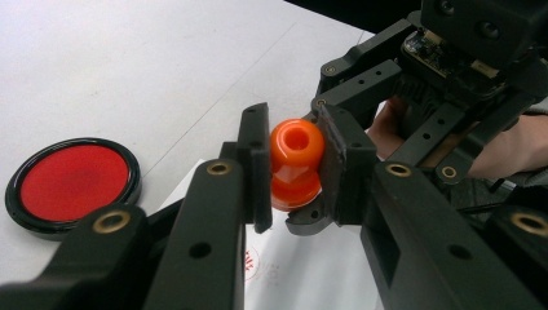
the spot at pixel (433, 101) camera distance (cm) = 13.4
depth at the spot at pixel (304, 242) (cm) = 18.6
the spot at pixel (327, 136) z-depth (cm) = 9.2
